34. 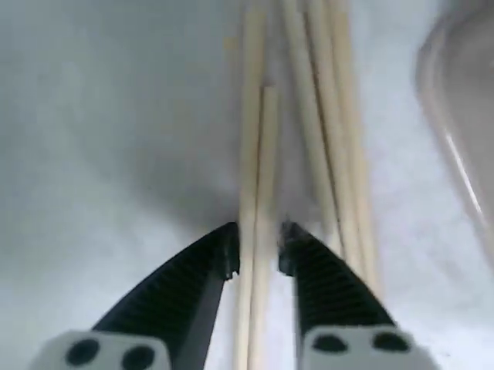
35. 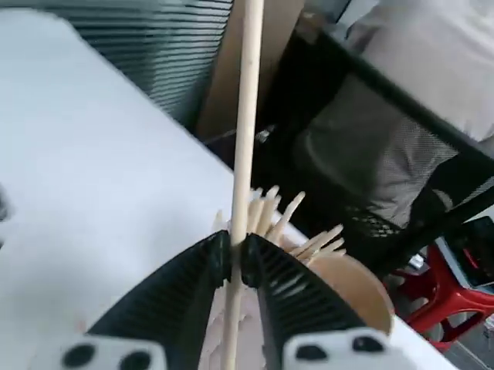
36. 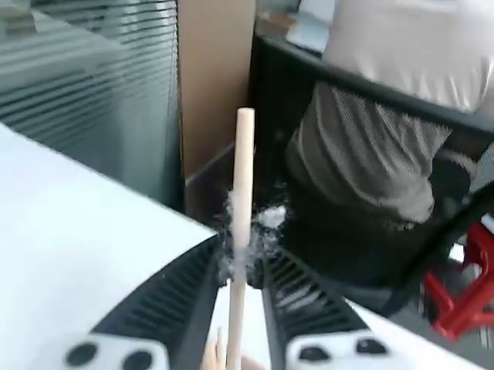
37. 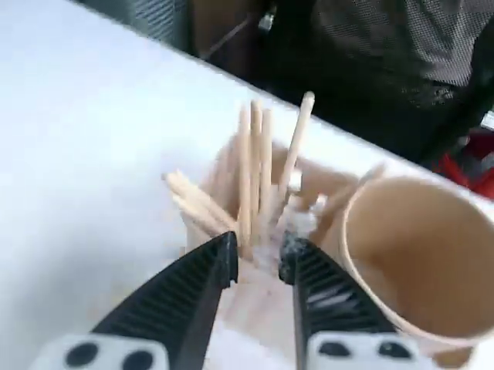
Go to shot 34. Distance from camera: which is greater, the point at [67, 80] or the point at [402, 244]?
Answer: the point at [402, 244]
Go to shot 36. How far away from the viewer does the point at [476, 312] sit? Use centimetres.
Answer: 129 cm
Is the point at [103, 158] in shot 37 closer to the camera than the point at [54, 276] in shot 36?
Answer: yes
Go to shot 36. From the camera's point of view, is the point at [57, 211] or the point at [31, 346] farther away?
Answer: the point at [57, 211]
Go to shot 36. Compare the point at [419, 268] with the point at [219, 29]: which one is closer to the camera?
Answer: the point at [419, 268]
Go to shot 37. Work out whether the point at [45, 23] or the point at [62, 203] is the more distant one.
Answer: the point at [45, 23]
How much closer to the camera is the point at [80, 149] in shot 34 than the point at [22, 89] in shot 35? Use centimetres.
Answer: 39 cm
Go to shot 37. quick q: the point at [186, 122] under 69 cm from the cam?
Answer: yes
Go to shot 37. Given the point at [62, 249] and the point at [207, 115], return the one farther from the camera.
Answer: the point at [207, 115]
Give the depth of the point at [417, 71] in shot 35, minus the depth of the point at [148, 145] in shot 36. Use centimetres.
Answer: -48 cm
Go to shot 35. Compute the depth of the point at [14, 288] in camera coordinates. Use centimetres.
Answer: 33 cm
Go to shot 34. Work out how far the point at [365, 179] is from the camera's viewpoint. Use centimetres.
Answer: 13 cm
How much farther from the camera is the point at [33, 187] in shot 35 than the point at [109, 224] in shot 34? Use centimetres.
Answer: 27 cm
